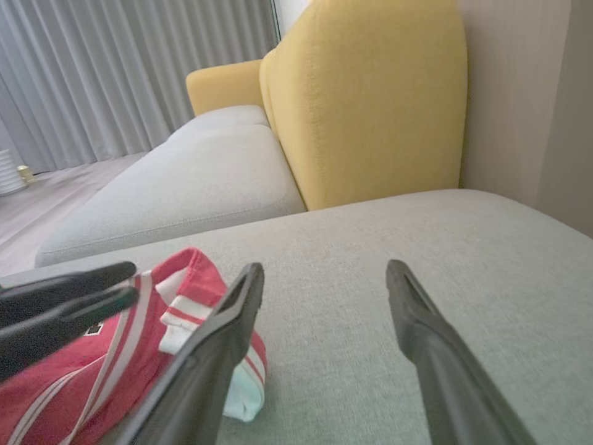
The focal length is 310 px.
Of the two, the spot at pixel (62,120) and the spot at pixel (339,102), which is closest to the camera?
(a) the spot at pixel (62,120) (b) the spot at pixel (339,102)
Answer: b
Of the two, the spot at pixel (93,136) and the spot at pixel (537,418), which is closest to the camera?
(a) the spot at pixel (93,136) (b) the spot at pixel (537,418)
Answer: b
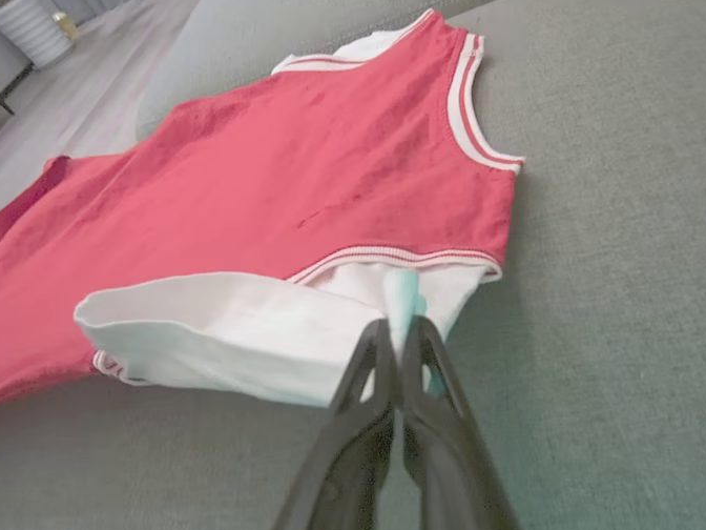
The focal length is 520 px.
Of the two, the spot at pixel (694,121) and the spot at pixel (547,401), which is closest to the camera?
(a) the spot at pixel (694,121) (b) the spot at pixel (547,401)
Answer: b
Of the two, the spot at pixel (151,38) and the spot at pixel (297,9), which is closest to the camera?
(a) the spot at pixel (151,38) (b) the spot at pixel (297,9)
Answer: b
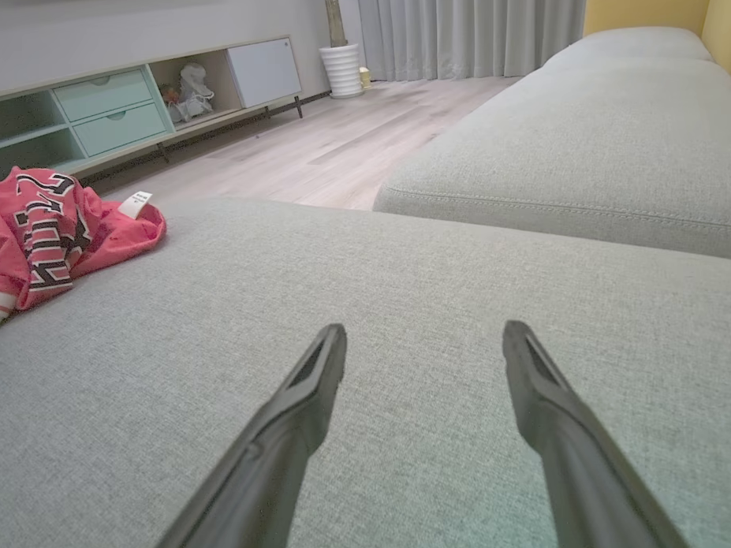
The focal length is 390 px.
Of the two, the spot at pixel (348,76) and the spot at pixel (466,108), which is closest to the camera?
(a) the spot at pixel (466,108) (b) the spot at pixel (348,76)
Answer: a
Of the two, the spot at pixel (243,379) and the spot at pixel (464,133), which is closest to the camera?
(a) the spot at pixel (243,379) (b) the spot at pixel (464,133)
Answer: a
